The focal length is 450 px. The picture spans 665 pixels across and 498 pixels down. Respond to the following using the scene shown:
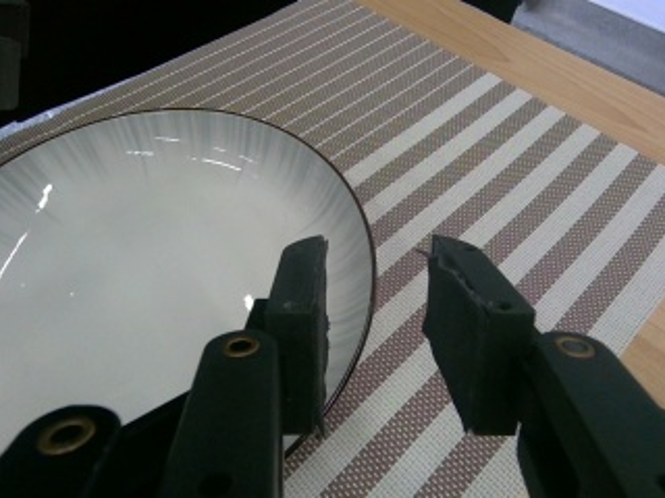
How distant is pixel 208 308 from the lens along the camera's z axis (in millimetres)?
191

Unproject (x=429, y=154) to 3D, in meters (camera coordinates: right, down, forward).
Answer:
(0.053, -0.051, 0.245)

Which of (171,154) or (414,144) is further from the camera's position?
(414,144)

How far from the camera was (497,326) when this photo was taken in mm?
65

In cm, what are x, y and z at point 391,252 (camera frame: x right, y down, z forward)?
(2.7, 0.1, 20.9)

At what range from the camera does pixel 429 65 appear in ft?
0.958

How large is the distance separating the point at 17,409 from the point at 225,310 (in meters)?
0.083

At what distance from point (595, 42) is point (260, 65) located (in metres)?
1.482

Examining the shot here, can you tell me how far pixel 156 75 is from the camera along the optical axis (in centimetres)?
28.7

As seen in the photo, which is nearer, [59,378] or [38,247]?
[59,378]

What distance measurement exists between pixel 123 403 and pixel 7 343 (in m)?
0.055

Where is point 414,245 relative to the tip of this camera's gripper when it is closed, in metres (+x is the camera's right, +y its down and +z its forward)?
(0.028, -0.008, 0.099)

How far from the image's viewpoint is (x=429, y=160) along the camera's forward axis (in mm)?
242

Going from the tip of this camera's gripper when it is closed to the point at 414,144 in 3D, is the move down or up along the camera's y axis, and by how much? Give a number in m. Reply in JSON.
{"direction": "up", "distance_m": 0.064}

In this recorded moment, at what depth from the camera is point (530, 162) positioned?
0.241m

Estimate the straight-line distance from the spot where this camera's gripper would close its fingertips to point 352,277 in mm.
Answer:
61

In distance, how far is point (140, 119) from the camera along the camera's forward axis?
216 millimetres

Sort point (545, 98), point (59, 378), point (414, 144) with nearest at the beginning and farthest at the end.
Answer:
point (59, 378) → point (414, 144) → point (545, 98)

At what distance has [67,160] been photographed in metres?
0.211

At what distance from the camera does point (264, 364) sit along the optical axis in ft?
0.223

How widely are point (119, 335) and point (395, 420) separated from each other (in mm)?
115

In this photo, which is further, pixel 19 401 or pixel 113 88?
pixel 113 88

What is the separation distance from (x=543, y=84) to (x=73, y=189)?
275mm

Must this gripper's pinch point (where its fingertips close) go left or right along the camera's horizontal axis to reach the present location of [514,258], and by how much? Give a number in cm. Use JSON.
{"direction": "right", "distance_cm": 7.4}

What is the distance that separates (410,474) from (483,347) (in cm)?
11.1

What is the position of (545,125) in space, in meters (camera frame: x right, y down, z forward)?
(0.123, -0.072, 0.259)

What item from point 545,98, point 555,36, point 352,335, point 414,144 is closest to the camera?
point 352,335
